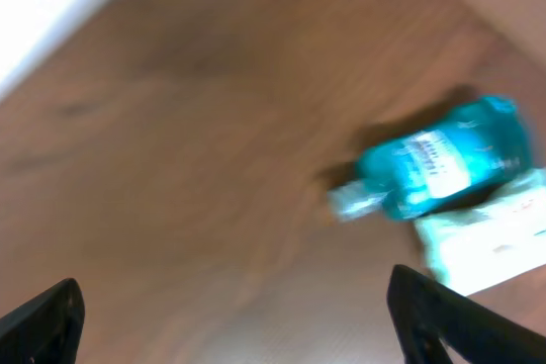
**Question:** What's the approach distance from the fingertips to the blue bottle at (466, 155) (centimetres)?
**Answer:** 21.9

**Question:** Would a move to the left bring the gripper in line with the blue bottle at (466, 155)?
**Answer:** no

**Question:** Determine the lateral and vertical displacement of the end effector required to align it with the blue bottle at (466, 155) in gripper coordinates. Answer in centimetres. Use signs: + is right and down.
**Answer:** (22.5, 3.5)

